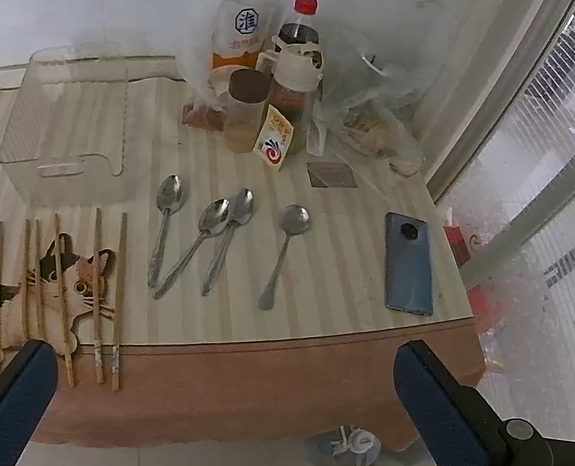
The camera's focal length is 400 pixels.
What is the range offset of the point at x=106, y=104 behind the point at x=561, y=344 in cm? 9.2 centimeters
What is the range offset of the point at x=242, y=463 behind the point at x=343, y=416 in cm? 56.4 centimeters
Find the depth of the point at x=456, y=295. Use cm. 56.4 centimeters
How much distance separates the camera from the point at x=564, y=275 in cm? 51.3 centimeters
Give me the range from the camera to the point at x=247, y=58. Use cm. 59.4 centimeters
